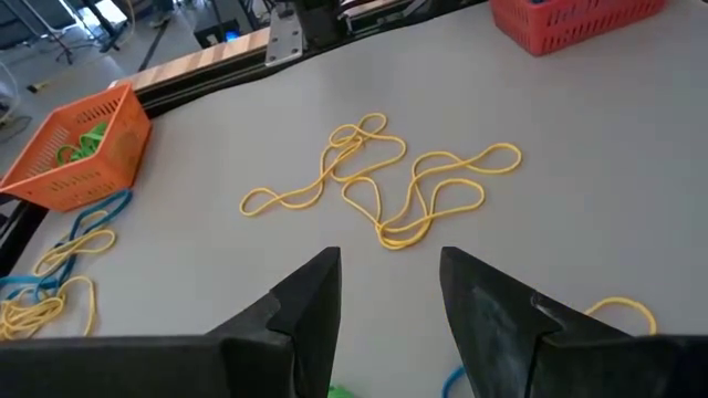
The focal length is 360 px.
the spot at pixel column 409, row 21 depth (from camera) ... 45.3 cm
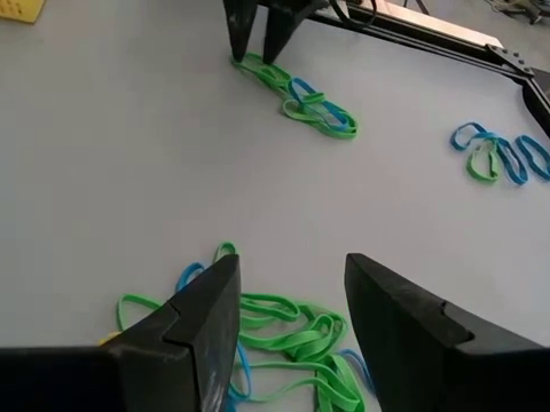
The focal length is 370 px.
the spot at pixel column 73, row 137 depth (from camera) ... 26.6 cm
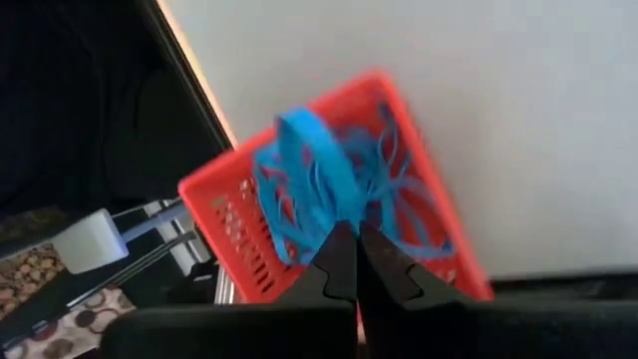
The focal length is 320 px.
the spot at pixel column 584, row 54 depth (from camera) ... 13.2 cm
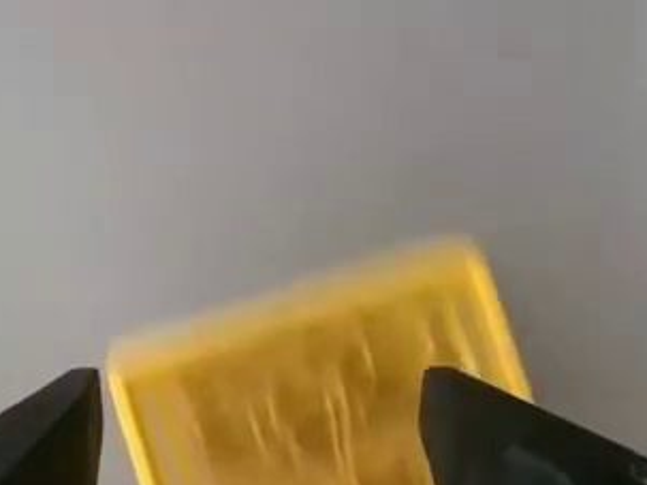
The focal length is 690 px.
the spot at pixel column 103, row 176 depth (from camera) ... 25.4 cm
